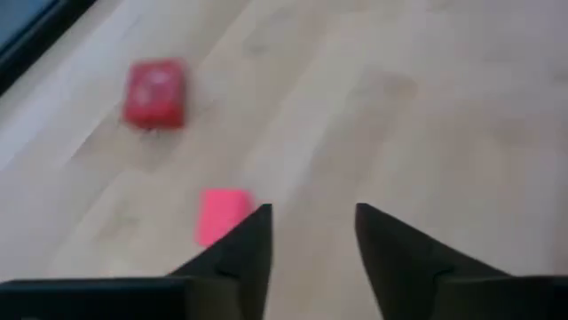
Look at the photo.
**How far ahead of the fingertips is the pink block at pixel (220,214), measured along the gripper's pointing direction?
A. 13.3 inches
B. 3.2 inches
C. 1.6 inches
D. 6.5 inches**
B.

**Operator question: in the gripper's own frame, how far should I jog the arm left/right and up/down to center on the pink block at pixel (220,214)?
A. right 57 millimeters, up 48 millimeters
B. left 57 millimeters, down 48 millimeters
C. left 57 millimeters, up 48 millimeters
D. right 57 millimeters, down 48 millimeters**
B.

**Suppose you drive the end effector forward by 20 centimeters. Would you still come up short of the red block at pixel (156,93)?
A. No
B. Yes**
A.

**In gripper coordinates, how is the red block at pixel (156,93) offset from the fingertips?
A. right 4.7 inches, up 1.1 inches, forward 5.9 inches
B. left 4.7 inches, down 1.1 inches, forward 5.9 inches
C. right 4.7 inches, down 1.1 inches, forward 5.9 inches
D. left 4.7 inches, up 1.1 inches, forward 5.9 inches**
D.

